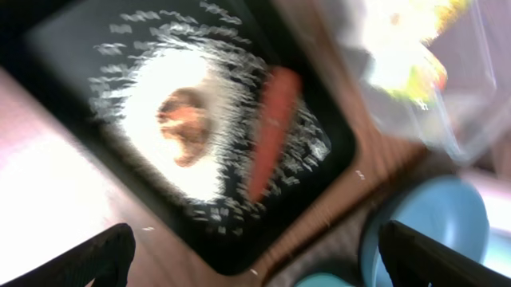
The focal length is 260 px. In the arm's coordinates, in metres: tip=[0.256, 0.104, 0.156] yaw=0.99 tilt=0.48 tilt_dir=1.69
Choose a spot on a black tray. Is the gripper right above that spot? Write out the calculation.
Black tray: pixel (65, 24)
Spot straight below the gripper: (195, 159)
Offset right in the picture ≈ -0.092 m
Offset up in the picture ≈ 0.108 m
Picture right, in the arm's axes = (cos(yaw), sin(yaw)) = (cos(0.99), sin(0.99)) = (0.549, 0.836)
Picture up, in the arm's axes = (-sin(yaw), cos(yaw)) = (-0.836, 0.549)
Move = offset right · picture right + offset up · picture up = -0.092 · (0.549, 0.836) + 0.108 · (-0.836, 0.549) = (-0.141, -0.018) m
Target = tip + move = (0.256, 0.104) + (-0.141, -0.018) = (0.115, 0.086) m
Length of the move = √((-0.141)² + (-0.018)²) = 0.142 m
Lined up (within 0.02 m)? 0.142 ≥ 0.02, so no
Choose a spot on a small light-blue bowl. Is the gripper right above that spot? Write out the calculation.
Small light-blue bowl: pixel (441, 210)
Spot straight below the gripper: (195, 159)
Offset right in the picture ≈ 0.348 m
Offset up in the picture ≈ -0.103 m
Picture right, in the arm's axes = (cos(yaw), sin(yaw)) = (cos(0.99), sin(0.99)) = (0.549, 0.836)
Picture up, in the arm's axes = (-sin(yaw), cos(yaw)) = (-0.836, 0.549)
Move = offset right · picture right + offset up · picture up = 0.348 · (0.549, 0.836) + (-0.103) · (-0.836, 0.549) = (0.277, 0.234) m
Target = tip + move = (0.256, 0.104) + (0.277, 0.234) = (0.533, 0.338) m
Length of the move = √(0.277² + 0.234²) = 0.363 m
Lined up (within 0.02 m)? 0.363 ≥ 0.02, so no
